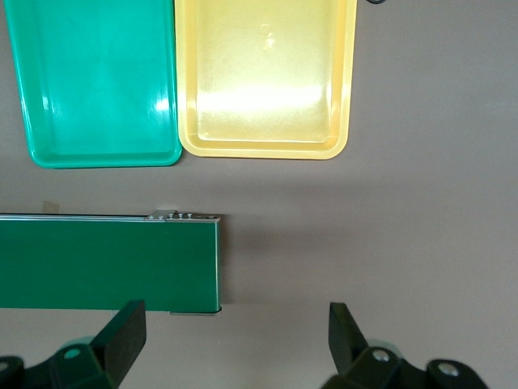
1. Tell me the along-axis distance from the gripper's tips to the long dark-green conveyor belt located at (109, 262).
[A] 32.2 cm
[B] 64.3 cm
[A] 32.2 cm
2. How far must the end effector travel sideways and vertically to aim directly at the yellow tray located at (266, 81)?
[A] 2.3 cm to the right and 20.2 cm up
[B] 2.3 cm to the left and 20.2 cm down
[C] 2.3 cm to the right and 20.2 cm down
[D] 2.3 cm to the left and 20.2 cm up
[A] 2.3 cm to the right and 20.2 cm up
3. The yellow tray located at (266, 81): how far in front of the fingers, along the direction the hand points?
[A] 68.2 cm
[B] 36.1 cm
[B] 36.1 cm
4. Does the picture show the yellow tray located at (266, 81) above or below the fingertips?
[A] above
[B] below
[A] above
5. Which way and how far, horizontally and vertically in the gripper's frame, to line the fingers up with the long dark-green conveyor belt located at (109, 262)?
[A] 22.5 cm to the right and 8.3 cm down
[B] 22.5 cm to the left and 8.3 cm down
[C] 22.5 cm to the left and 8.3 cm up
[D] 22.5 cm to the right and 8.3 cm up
[B] 22.5 cm to the left and 8.3 cm down
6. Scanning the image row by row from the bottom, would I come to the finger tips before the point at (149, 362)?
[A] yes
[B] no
[B] no
